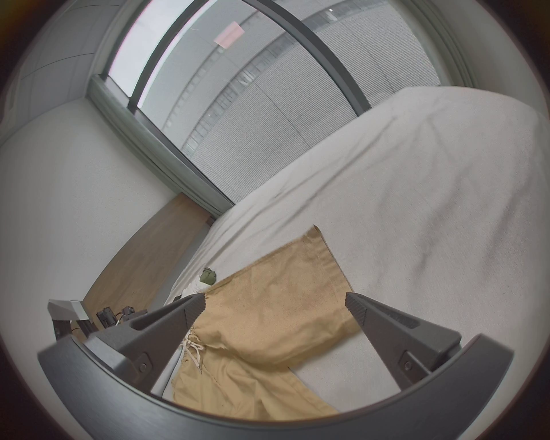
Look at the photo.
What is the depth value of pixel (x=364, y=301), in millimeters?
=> Roughly 70 millimeters.
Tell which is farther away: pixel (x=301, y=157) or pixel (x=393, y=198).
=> Pixel (x=301, y=157).
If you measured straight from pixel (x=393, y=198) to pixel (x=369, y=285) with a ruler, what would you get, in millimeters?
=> Roughly 167 millimeters.
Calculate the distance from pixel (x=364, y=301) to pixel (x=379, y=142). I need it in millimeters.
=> Roughly 506 millimeters.
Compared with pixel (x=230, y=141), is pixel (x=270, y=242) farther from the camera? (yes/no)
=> No.
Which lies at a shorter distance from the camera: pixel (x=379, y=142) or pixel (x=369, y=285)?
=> Pixel (x=369, y=285).
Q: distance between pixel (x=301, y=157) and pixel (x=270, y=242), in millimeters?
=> Roughly 684 millimeters.
